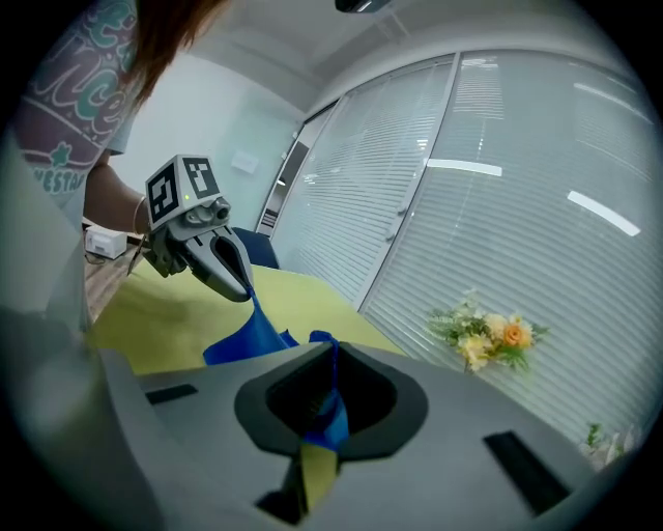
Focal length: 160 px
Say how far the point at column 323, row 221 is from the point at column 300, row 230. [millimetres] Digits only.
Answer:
226
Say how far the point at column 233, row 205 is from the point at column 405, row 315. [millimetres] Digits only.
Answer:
2210
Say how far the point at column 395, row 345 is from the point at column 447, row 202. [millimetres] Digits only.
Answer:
437
